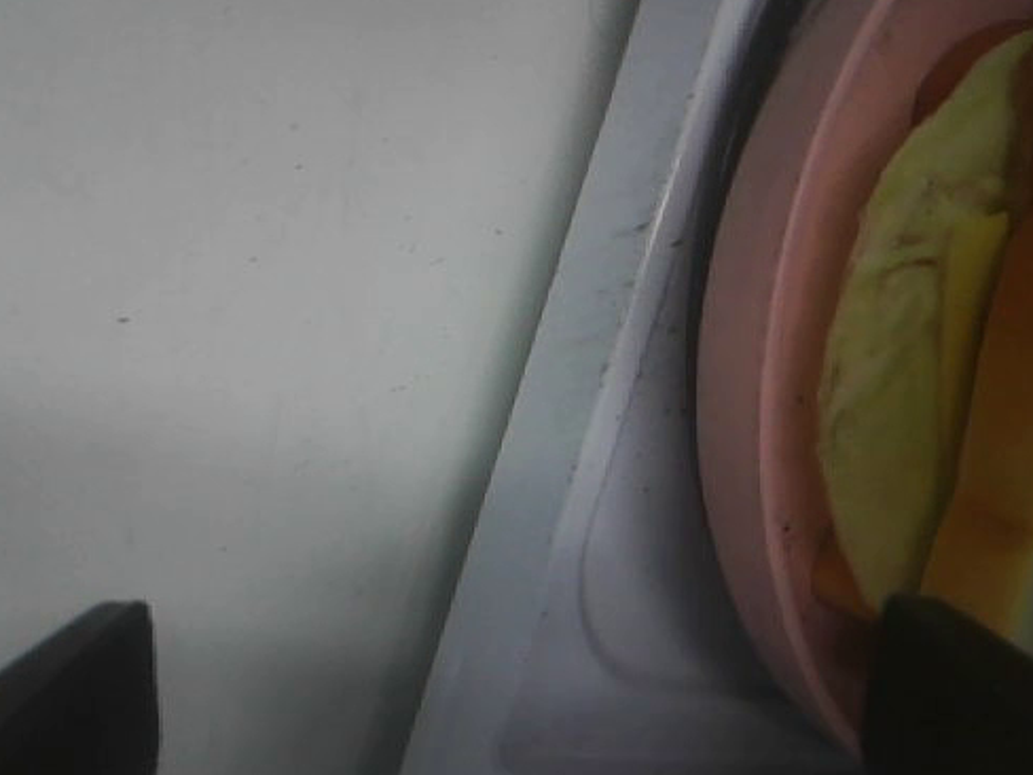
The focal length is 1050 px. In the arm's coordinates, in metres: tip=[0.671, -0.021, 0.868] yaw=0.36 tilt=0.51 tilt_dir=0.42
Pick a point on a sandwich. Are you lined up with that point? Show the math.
Sandwich: at (1023, 358)
Where the gripper would land: (218, 383)
Error right in the image ≈ 0.144 m
Error up in the image ≈ 0.008 m
Image right, in the arm's axes = (cos(yaw), sin(yaw)) = (cos(0.36), sin(0.36)) = (0.936, 0.352)
Image up, in the arm's axes = (-sin(yaw), cos(yaw)) = (-0.352, 0.936)
Move = error right × image right + error up × image up = 0.144 × (0.936, 0.352) + 0.008 × (-0.352, 0.936) = (0.132, 0.058) m
Goal = tip + move = (0.671, -0.021) + (0.132, 0.058) = (0.803, 0.037) m
Length of the move = √(0.132² + 0.058²) = 0.144 m
Lined up (within 0.02 m)? 0.144 ≥ 0.02, so no
